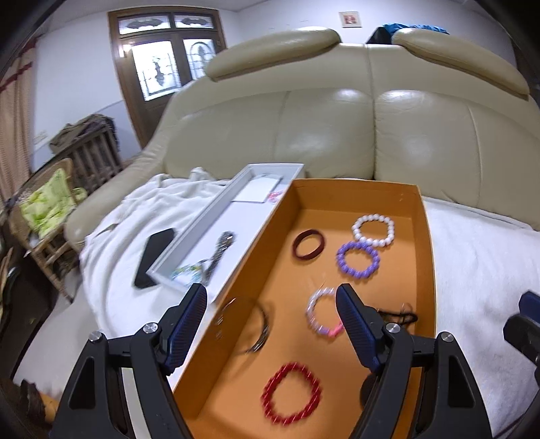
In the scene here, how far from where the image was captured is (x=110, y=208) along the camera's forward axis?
21.48 inches

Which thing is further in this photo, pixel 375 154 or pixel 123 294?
pixel 375 154

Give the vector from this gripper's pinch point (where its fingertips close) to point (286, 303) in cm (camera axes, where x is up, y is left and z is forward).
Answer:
(-5.0, -2.0, 10.3)

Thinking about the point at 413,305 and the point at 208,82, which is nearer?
the point at 413,305

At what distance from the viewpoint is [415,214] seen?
0.246 meters

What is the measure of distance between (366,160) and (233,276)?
14.86 inches

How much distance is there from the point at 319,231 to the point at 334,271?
0.236 feet

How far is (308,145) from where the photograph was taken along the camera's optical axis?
43.9cm

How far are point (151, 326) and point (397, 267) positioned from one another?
0.258 meters

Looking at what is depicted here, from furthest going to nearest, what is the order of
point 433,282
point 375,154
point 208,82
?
point 208,82 > point 375,154 > point 433,282

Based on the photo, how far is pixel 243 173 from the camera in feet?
1.505

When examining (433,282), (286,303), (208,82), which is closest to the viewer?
(433,282)

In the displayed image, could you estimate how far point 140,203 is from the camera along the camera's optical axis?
57.3 cm

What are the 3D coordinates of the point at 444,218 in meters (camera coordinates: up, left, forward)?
(0.022, -0.312, 0.272)

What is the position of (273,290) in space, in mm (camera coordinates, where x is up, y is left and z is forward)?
(-74, -5, 252)

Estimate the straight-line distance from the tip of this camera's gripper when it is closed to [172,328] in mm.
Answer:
71

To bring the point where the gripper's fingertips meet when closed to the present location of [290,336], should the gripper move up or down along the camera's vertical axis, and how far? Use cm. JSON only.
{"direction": "down", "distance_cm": 7.8}

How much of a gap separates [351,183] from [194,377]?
1.030 ft

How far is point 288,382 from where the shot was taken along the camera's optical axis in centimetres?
16.3

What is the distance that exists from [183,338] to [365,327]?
77 mm

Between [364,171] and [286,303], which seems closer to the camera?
[286,303]

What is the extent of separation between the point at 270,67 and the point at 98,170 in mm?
1713

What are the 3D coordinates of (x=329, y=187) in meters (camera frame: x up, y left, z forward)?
(0.068, -0.092, 0.305)

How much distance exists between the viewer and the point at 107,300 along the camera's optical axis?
1.025 ft

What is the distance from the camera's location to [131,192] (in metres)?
0.614

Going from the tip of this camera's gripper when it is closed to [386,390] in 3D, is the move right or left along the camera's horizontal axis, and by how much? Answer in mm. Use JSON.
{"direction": "right", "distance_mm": 36}

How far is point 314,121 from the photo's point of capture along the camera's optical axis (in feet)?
1.428
